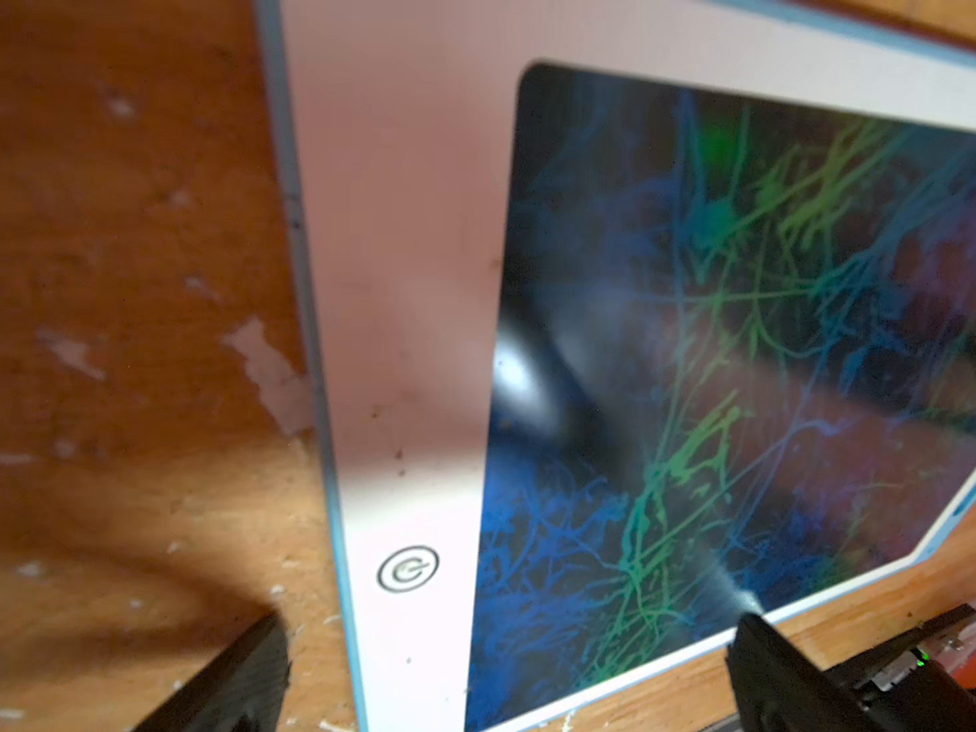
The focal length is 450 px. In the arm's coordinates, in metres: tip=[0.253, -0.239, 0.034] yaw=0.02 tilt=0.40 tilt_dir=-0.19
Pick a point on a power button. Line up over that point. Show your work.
Power button: at (407, 569)
Going straight down, the gripper lands at: (480, 584)
Error right in the picture ≈ -0.016 m
Error up in the picture ≈ 0.012 m
Picture right, in the arm's axes = (cos(yaw), sin(yaw)) = (cos(0.02), sin(0.02)) = (1.000, 0.020)
Picture up, in the arm's axes = (-sin(yaw), cos(yaw)) = (-0.020, 1.000)
Move = error right × picture right + error up × picture up = -0.016 × (1.000, 0.020) + 0.012 × (-0.020, 1.000) = (-0.016, 0.012) m
Target = tip + move = (0.253, -0.239) + (-0.016, 0.012) = (0.237, -0.227) m
Length of the move = √((-0.016)² + 0.012²) = 0.02000 m
Lined up before the move (within 0.02 m)? 0.02000 ≥ 0.02, so no
